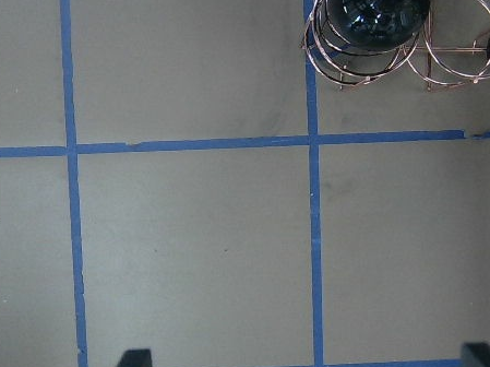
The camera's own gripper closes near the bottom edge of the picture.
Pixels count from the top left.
Query: Please report the left/right offset of the basket at (461, 62) from the gripper. Answer in inches. Leave out the unit. Count right as positive.
Result: 7.2
Query: How far should the fingers shift up or down, in the wrist frame, to be in line with the basket at (461, 62)? Answer in inches. Leave out the unit. Use signs: + is down.
Result: -5.3
Query: What's the approach-axis offset to the basket at (461, 62) from the fingertips? Answer in inches. Leave out the unit.
Result: 14.2
